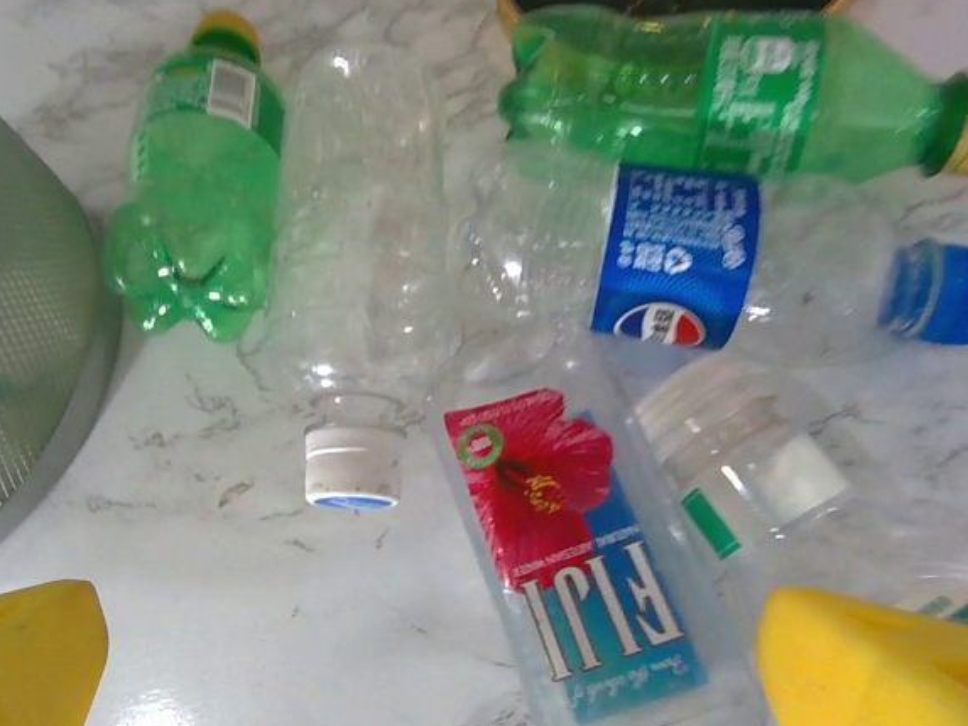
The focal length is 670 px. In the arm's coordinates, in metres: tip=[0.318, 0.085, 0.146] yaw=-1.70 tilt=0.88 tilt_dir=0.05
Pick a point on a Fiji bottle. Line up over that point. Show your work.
Fiji bottle: pixel (580, 578)
Going straight down, the gripper lands at: (519, 647)
Offset right in the image ~ 0.021 m
Offset up in the image ~ 0.015 m
Image right, in the arm's axes = (cos(yaw), sin(yaw)) = (cos(-1.70), sin(-1.70)) = (-0.129, -0.992)
Image up, in the arm's axes = (-sin(yaw), cos(yaw)) = (0.992, -0.129)
Move = offset right * image right + offset up * image up = 0.021 * (-0.129, -0.992) + 0.015 * (0.992, -0.129) = (0.012, -0.023) m
Goal = tip + move = (0.318, 0.085) + (0.012, -0.023) = (0.330, 0.062) m
Length of the move = sqrt(0.012**2 + (-0.023)**2) = 0.026 m
Lined up before moving (within 0.02 m)? 0.026 >= 0.02, so no
